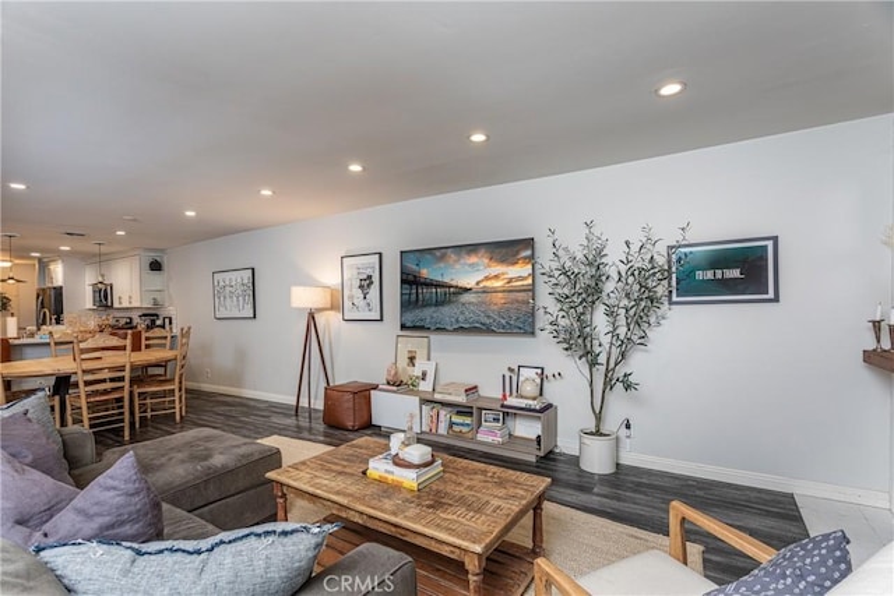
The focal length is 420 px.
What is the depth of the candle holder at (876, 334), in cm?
237.3
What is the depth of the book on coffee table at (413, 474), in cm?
202.9
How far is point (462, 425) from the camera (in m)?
3.828
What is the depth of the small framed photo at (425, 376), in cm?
425.8
